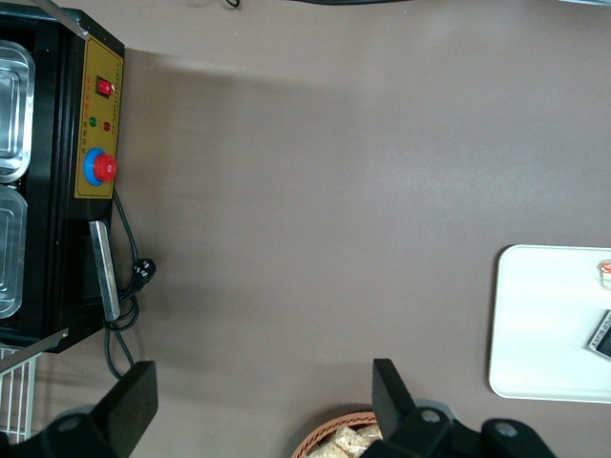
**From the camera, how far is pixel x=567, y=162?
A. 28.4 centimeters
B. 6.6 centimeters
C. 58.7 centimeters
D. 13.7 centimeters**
C

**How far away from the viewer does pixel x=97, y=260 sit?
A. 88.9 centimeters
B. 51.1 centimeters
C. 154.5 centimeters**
B

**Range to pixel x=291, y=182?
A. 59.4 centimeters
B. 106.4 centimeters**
A

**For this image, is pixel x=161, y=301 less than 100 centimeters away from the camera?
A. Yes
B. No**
A

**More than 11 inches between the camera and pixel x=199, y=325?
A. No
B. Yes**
B

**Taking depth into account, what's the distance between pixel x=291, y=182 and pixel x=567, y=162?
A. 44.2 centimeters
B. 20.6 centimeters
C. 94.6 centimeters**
A

